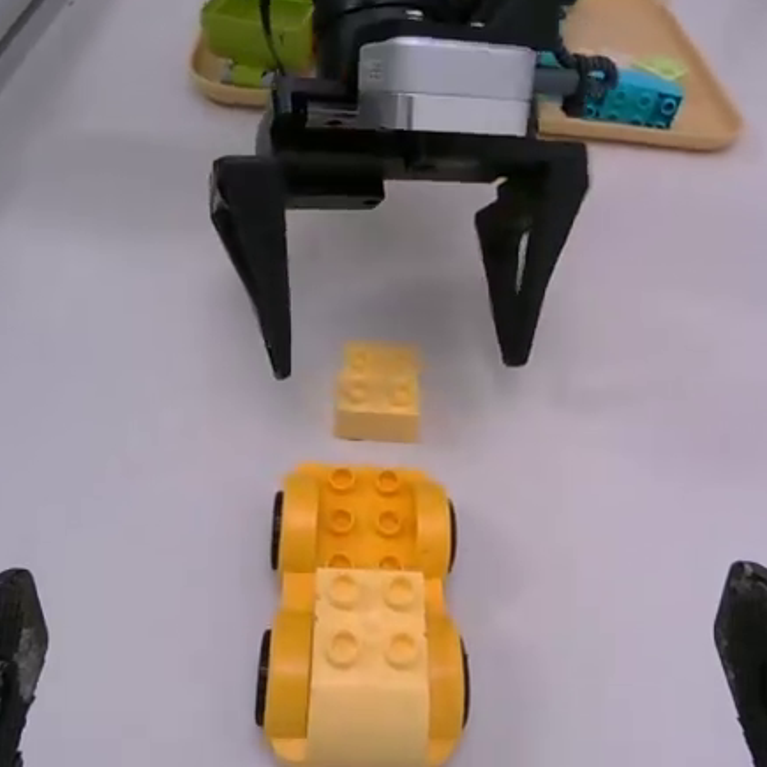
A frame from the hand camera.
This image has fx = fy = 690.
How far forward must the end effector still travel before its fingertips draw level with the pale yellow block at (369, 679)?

The pale yellow block at (369, 679): 5.7 centimeters.

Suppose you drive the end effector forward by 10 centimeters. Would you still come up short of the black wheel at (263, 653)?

No.

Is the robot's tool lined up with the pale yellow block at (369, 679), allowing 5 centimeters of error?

No.

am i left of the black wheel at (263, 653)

No.

